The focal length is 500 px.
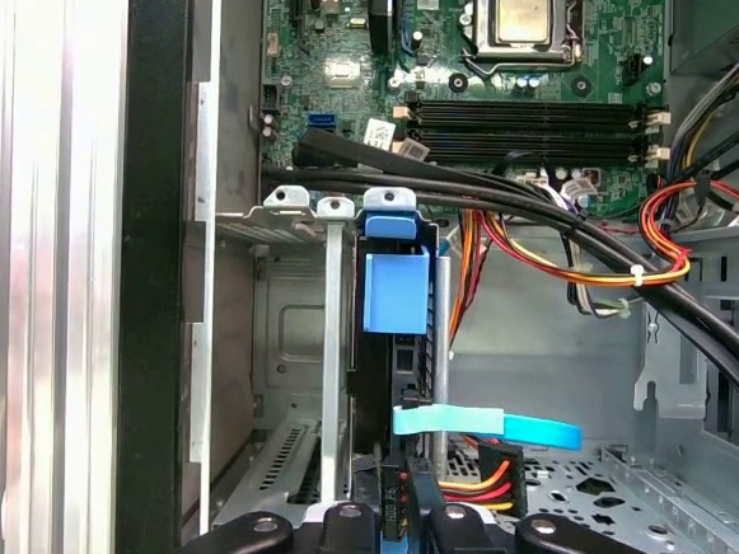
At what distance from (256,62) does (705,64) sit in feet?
0.886

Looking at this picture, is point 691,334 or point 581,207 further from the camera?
point 581,207

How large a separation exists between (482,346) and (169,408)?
21.7cm

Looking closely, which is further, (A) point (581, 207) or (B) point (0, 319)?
(B) point (0, 319)

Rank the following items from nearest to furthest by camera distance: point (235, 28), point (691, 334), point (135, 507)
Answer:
point (135, 507) < point (691, 334) < point (235, 28)

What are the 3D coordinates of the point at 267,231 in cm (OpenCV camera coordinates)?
(-4.8, -2.1, 23.7)

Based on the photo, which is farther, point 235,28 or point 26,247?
point 26,247

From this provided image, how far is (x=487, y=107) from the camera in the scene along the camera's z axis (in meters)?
0.303

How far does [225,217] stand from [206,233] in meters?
0.016

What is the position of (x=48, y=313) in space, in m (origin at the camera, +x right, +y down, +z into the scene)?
(-0.213, 0.024, 0.328)

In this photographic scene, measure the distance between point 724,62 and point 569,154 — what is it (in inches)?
4.18

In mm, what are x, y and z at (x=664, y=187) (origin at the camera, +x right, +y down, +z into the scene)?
(166, -50, 282)

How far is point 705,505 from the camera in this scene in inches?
9.95

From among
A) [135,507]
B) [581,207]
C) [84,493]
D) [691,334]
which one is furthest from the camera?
[84,493]

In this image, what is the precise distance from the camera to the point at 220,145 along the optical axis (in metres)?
0.248

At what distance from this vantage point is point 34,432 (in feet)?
1.073

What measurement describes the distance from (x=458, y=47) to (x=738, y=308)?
21.0cm

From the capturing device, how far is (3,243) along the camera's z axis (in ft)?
1.080

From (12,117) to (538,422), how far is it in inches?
14.66

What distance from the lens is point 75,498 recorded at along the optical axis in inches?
12.86

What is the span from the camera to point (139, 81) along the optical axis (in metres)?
0.152

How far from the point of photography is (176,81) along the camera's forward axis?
0.152 metres

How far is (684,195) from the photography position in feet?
1.000
